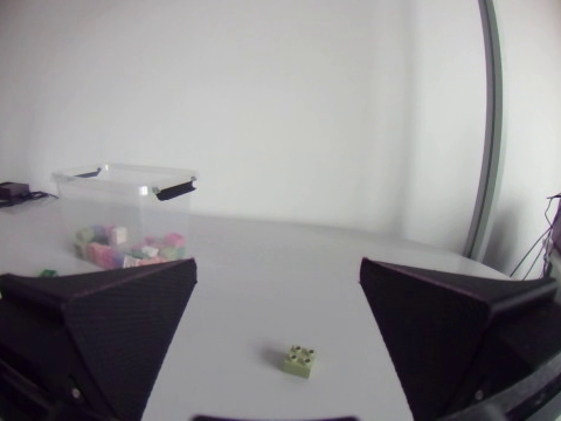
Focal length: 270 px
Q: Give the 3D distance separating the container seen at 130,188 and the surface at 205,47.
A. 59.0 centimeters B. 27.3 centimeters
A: A.
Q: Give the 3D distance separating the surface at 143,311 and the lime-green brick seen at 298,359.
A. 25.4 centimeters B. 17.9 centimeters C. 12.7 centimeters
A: A.
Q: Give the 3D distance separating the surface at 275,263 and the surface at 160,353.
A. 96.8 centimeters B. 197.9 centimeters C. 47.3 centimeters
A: C.
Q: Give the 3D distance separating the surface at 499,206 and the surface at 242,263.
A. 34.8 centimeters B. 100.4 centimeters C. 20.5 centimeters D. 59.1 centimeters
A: B.
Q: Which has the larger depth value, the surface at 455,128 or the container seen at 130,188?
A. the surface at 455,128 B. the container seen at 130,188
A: A.
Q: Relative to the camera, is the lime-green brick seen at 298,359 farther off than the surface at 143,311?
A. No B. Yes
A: B.
